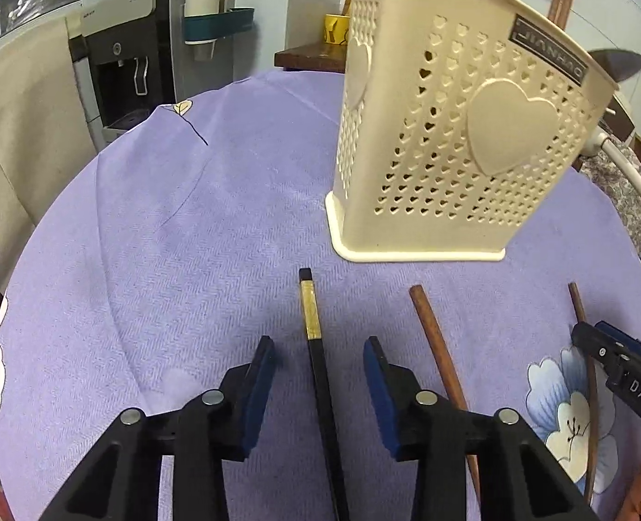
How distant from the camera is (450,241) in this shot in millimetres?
162

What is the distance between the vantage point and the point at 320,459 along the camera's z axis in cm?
9.7

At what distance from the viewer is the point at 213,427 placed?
0.065 metres

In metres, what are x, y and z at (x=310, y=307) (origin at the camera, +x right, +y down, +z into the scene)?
(-0.005, 0.023, 0.138)

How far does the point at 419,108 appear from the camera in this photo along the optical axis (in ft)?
0.301

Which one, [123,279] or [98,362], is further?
[123,279]

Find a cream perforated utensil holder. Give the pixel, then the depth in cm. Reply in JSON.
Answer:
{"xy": [448, 157], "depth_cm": 11.2}

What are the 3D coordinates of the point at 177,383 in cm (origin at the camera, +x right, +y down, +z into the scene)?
(-6.5, 5.5, 10.9)

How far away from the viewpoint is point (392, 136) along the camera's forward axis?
4.03 inches

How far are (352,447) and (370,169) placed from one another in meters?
0.119

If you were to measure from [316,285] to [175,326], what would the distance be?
0.077 meters

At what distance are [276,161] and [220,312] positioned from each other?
133 mm

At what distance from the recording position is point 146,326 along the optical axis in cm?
12.3

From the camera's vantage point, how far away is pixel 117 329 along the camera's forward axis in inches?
4.67

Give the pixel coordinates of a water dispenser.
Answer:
(129, 65)

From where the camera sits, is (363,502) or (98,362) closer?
(363,502)

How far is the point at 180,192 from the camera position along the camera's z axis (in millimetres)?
184

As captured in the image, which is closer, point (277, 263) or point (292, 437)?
point (292, 437)

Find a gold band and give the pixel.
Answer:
[311,309]

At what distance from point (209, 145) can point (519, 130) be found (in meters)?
0.232
